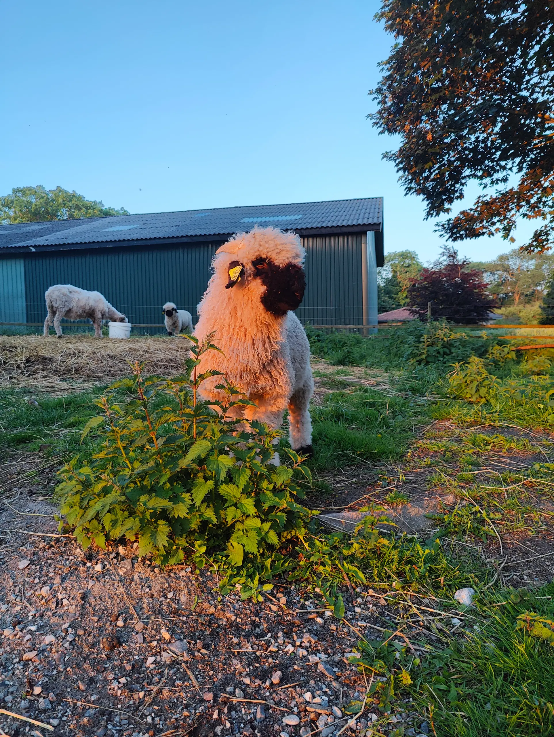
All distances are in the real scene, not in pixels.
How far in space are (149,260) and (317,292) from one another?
7129 millimetres

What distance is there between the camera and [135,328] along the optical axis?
1709cm

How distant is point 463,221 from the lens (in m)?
8.52

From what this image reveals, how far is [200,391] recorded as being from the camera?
295 centimetres

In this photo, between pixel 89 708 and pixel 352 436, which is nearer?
pixel 89 708

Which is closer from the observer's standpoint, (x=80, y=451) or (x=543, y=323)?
(x=80, y=451)

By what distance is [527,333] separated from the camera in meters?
11.3

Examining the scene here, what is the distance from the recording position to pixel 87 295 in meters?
12.0

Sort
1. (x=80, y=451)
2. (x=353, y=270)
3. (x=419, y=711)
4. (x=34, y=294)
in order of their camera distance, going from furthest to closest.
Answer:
1. (x=34, y=294)
2. (x=353, y=270)
3. (x=80, y=451)
4. (x=419, y=711)

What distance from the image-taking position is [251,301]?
2740 mm

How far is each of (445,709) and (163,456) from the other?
4.63 ft

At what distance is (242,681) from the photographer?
144 cm

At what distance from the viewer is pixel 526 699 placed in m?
1.28

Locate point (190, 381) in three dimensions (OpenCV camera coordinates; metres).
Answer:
(-0.42, 0.06, 2.00)

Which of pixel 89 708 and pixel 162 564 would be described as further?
pixel 162 564

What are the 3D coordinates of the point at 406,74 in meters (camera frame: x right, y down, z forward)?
(2.16, -4.91, 6.91)

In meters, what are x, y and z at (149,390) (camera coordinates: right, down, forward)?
(-0.62, 0.11, 2.02)

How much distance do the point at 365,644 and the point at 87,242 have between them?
18637 mm

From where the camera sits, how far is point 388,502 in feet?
8.76

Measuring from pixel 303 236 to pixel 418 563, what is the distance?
14.8m

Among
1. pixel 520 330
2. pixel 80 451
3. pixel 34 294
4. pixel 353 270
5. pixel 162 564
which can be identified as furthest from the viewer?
pixel 34 294

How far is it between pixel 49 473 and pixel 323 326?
12.3 m

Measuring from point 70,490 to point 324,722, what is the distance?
142cm
